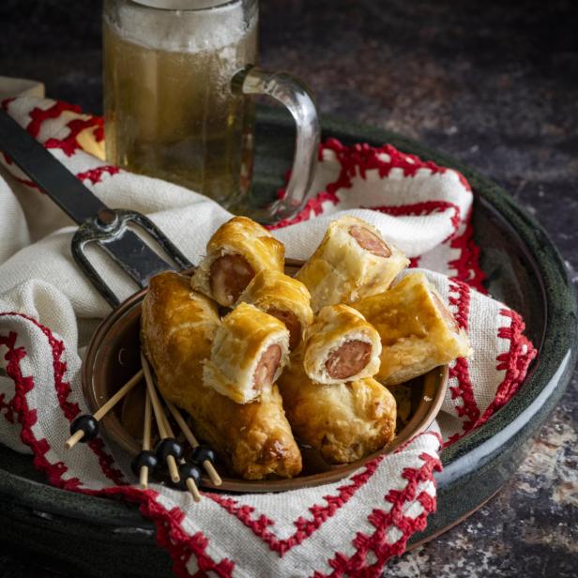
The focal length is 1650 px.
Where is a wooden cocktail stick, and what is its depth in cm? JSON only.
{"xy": [159, 417], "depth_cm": 73.5}
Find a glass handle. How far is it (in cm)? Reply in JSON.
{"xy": [303, 135], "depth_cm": 90.8}
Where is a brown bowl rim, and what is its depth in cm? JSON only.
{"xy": [239, 484], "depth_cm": 70.1}
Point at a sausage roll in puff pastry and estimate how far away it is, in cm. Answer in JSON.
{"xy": [207, 407], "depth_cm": 72.2}
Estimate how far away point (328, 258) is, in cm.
75.9
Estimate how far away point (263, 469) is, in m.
0.702
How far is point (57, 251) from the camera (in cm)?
85.4
